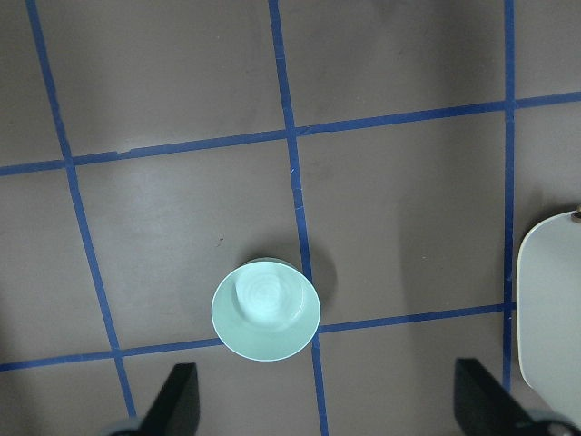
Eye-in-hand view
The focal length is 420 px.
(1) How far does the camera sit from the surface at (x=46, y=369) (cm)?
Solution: The camera sees the surface at (x=46, y=369) at a depth of 51.9 cm.
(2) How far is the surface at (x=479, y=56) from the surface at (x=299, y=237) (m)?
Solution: Measured point to point, the surface at (x=479, y=56) and the surface at (x=299, y=237) are 0.271 m apart.
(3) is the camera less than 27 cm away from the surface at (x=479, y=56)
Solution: No.
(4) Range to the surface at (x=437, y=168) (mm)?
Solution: From where the picture was taken, the surface at (x=437, y=168) is about 466 mm away.
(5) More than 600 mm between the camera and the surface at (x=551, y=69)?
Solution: No.
